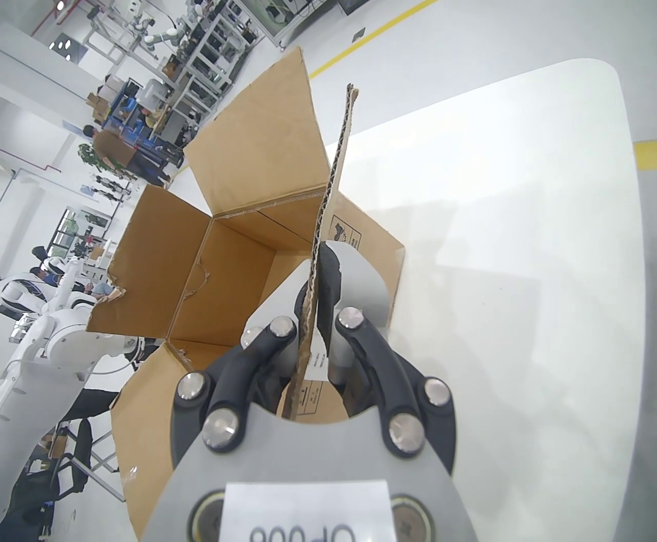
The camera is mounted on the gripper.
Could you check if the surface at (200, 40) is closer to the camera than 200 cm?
No.
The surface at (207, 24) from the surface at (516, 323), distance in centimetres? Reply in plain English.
roughly 575 cm
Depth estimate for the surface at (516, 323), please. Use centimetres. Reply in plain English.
Looks like 23 cm.
